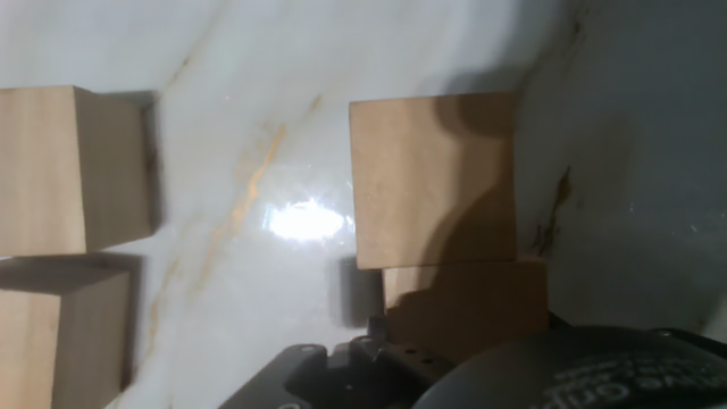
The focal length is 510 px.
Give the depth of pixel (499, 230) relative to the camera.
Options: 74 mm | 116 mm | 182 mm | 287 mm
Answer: 182 mm
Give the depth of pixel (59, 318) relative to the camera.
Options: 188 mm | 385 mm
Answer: 188 mm
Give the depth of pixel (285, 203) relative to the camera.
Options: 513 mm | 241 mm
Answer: 241 mm
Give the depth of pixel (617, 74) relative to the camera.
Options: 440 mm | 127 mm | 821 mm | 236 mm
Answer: 236 mm
